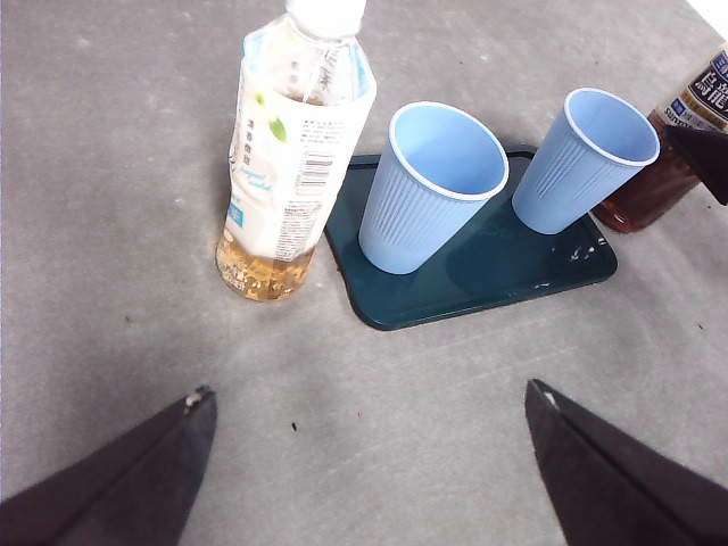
The camera is separated from the point at (x=411, y=266) by fifteen inches.
For the point at (x=290, y=428) versus the point at (x=165, y=515), the deeper object is the point at (x=290, y=428).
In the depth comparison of the point at (x=587, y=369) and the point at (x=691, y=274), the closer one is the point at (x=587, y=369).
Between the point at (x=587, y=369) and the point at (x=411, y=266), the distance is six inches.
